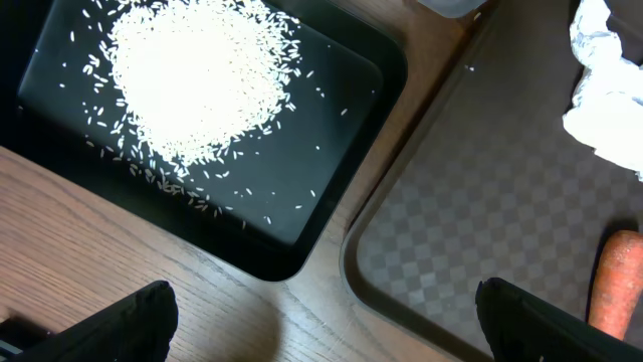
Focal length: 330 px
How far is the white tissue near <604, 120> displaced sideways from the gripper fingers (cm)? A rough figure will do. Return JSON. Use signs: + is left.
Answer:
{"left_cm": -21}
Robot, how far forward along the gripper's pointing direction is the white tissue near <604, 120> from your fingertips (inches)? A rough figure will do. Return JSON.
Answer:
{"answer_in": 7}
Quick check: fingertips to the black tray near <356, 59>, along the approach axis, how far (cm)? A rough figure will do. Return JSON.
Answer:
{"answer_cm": 19}
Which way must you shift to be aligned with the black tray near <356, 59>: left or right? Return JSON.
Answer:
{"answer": "right"}
